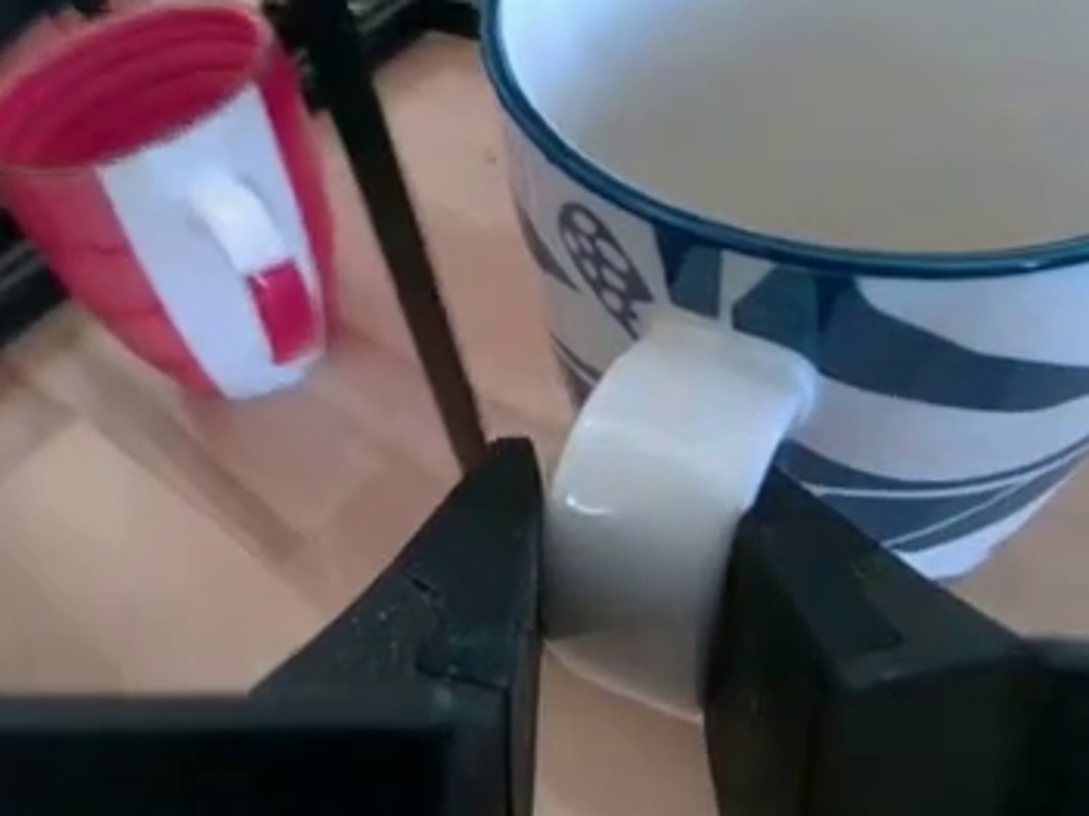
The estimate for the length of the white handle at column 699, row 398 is 36 millimetres.
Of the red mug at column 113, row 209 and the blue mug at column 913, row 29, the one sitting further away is the red mug.
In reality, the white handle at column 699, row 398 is 16 millimetres wide.
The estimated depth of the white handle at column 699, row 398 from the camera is 95 millimetres.
